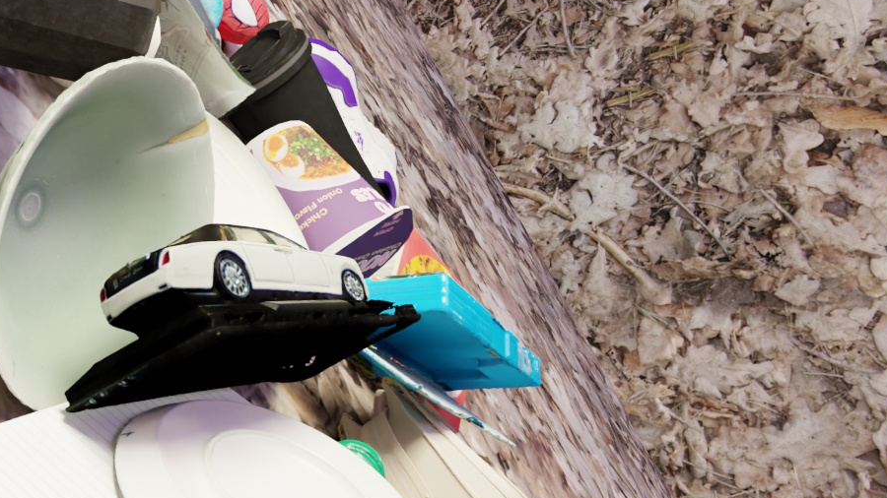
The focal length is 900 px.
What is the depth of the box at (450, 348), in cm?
68.7
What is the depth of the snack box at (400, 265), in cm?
83.9
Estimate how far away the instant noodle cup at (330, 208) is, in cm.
72.5
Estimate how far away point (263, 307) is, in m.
0.418
